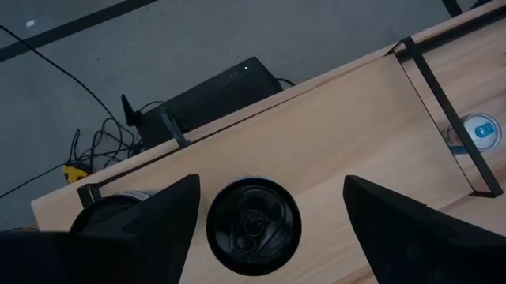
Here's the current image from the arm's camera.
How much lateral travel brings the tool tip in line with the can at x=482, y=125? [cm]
right: 28.7
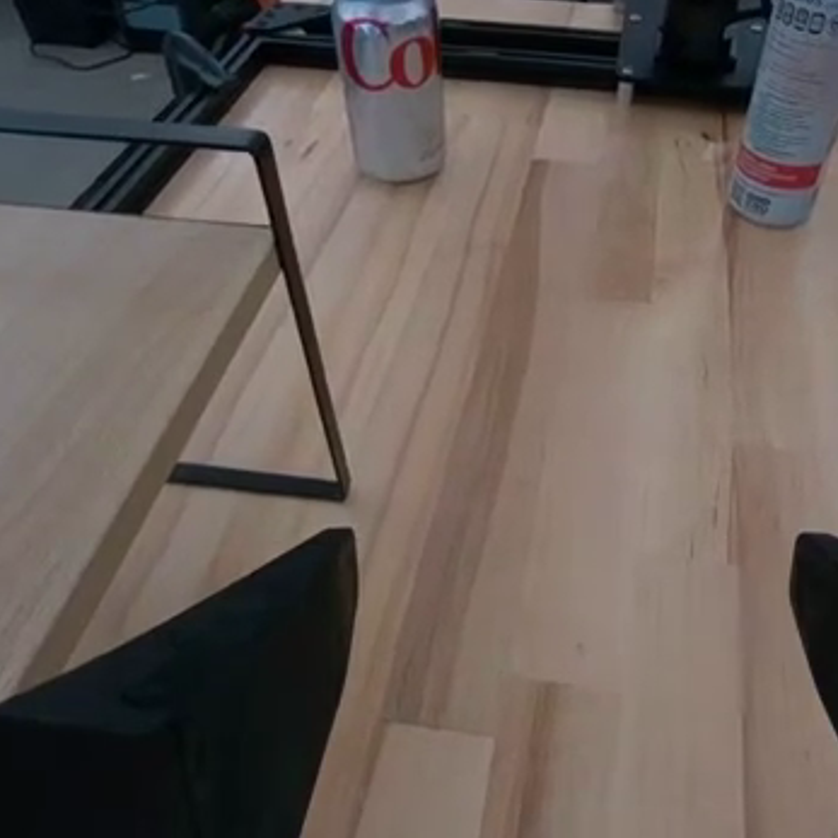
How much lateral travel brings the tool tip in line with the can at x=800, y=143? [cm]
right: 15.6
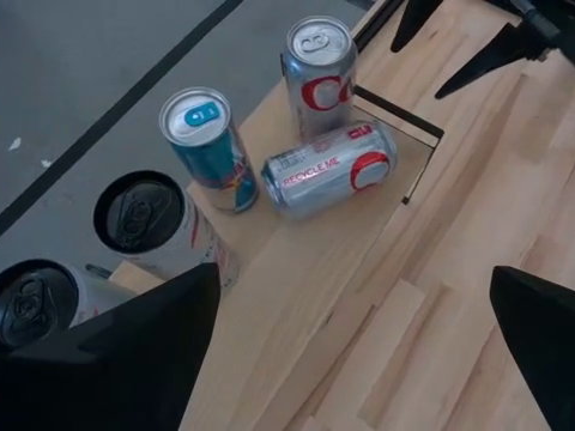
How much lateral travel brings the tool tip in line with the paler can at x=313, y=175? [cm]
left: 2.6
